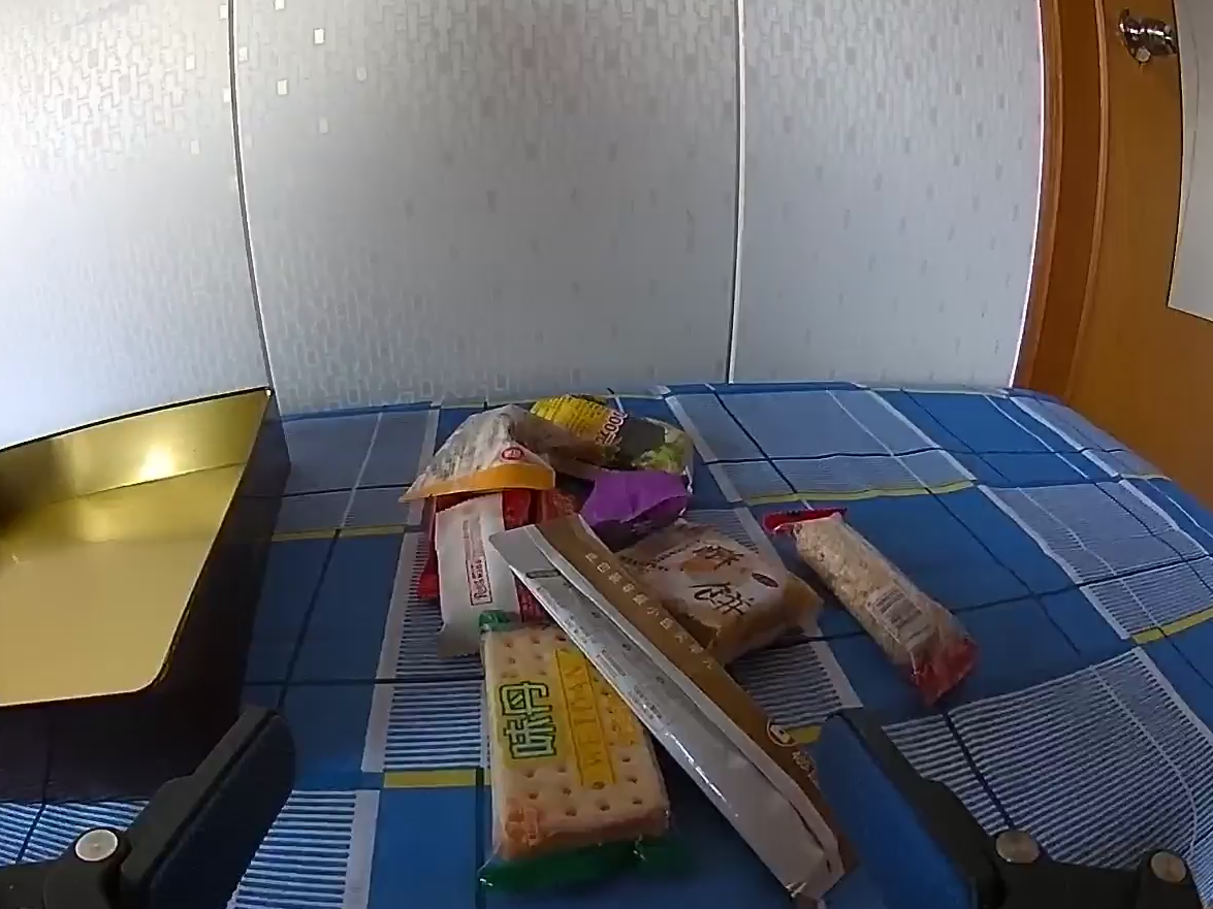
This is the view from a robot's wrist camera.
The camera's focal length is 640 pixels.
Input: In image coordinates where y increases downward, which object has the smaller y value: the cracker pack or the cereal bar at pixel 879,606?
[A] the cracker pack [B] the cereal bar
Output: [B]
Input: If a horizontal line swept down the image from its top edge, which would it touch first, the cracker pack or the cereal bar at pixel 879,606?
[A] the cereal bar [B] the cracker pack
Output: [A]
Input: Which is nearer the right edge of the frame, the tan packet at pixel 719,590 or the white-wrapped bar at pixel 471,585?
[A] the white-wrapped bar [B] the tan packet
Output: [B]
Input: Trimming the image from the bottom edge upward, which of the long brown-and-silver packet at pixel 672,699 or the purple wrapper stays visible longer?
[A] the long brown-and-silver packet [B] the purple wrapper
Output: [B]
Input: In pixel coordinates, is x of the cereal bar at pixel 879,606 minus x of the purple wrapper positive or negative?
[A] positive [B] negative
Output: [A]
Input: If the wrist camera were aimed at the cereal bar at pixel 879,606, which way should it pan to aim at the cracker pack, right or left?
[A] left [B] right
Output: [A]
